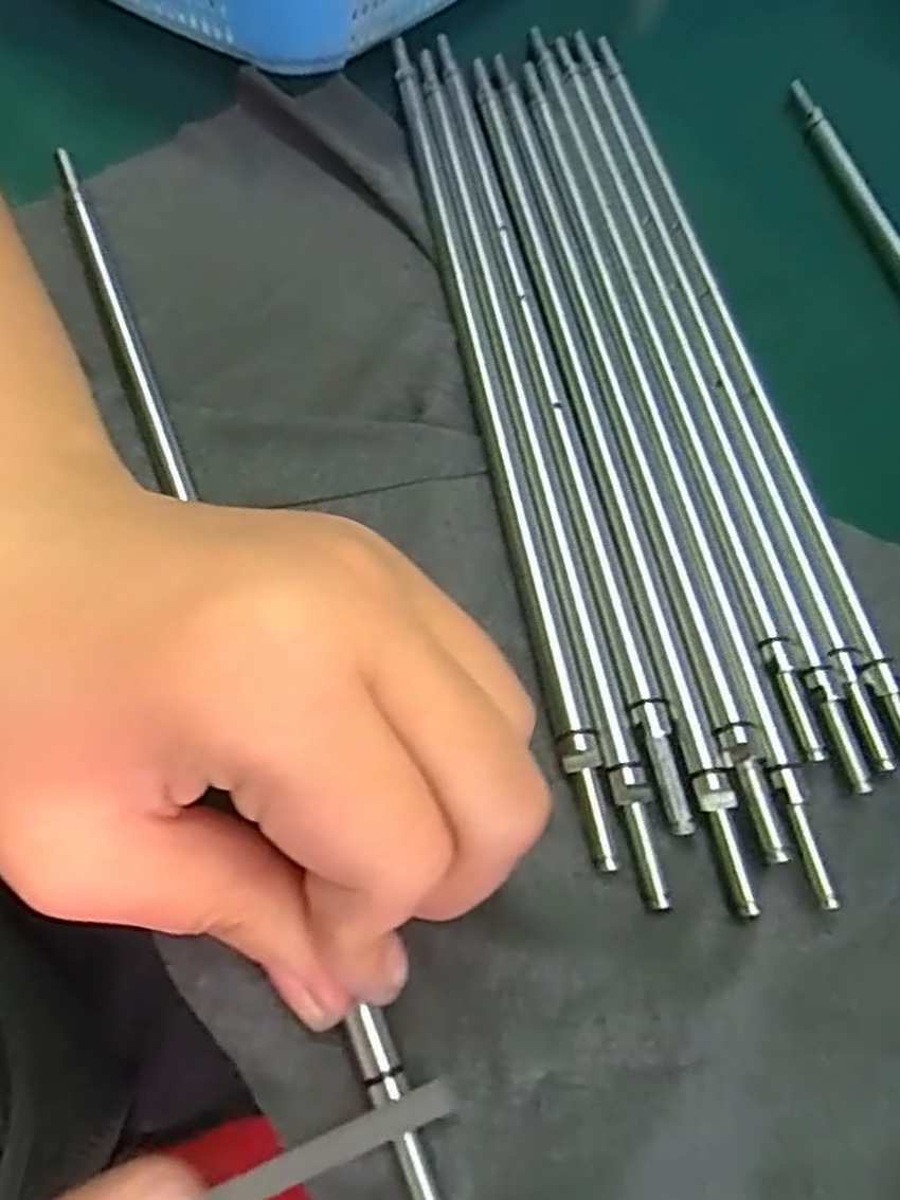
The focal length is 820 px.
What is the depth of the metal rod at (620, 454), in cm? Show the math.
Opposite edges: (485, 102), (755, 919)
Physical size ~ 22.5 cm
Size in the image = sqrt((755 - 485)**2 + (919 - 102)**2) = 860 px
Depth = focal length * physical size / size in the image = 820 * 22.5 / 860 = 21.5 cm
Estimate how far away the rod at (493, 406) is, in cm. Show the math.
Opposite edges: (399, 41), (608, 874)
Physical size ~ 22.6 cm
Size in the image = sqrt((608 - 399)**2 + (874 - 41)**2) = 859 px
Depth = focal length * physical size / size in the image = 820 * 22.6 / 859 = 21.6 cm
